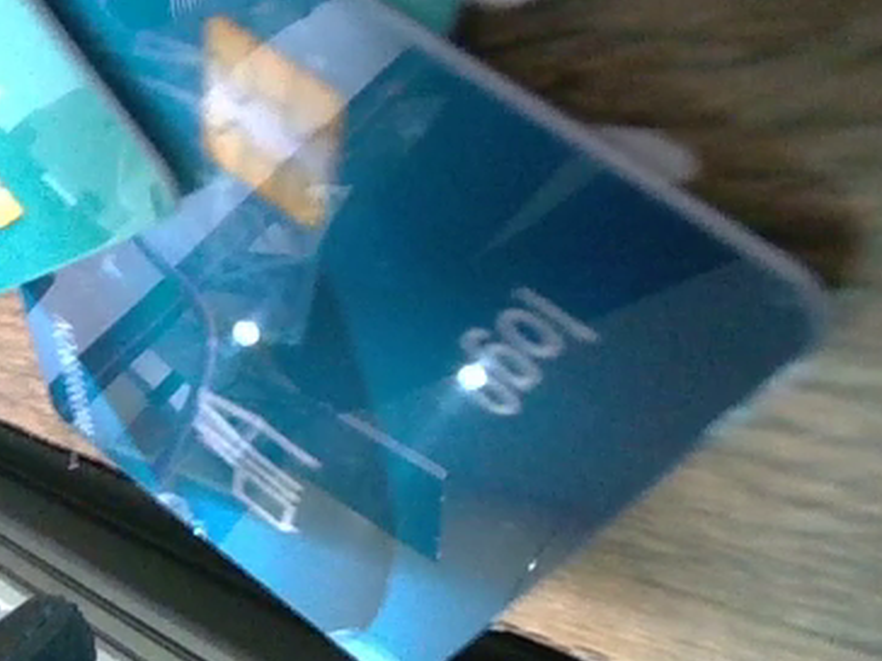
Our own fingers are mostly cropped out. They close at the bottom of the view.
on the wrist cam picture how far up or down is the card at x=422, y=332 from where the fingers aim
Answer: Up: 4.7 centimetres.
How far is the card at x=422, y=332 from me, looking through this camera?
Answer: 5.5 centimetres.
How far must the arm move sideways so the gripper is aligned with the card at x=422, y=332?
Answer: Right: 0.3 centimetres.
